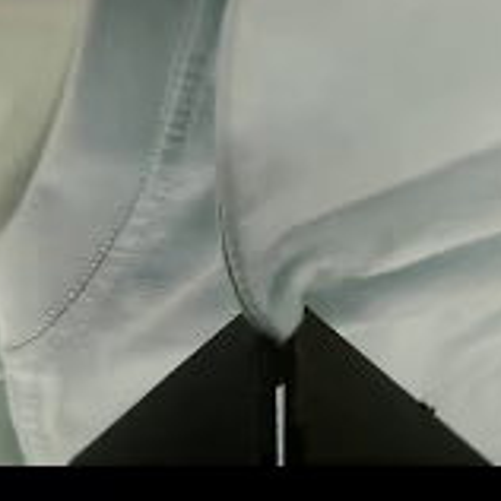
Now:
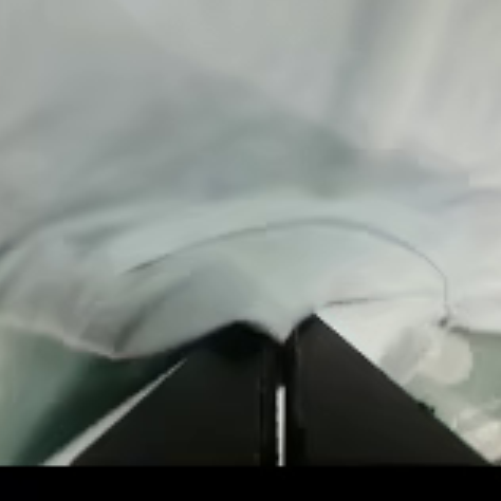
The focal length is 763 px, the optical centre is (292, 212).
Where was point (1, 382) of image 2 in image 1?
out of view
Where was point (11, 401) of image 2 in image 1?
out of view
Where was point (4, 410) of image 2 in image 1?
out of view
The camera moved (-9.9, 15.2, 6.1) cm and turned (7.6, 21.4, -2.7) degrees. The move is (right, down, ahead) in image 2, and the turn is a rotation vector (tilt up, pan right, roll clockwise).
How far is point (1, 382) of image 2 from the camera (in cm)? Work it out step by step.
Same point in image 1: out of view, so can't triangulate
Depth ≈ 18.1 cm
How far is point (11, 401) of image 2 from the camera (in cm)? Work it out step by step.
Same point in image 1: out of view, so can't triangulate
Depth ≈ 18.6 cm
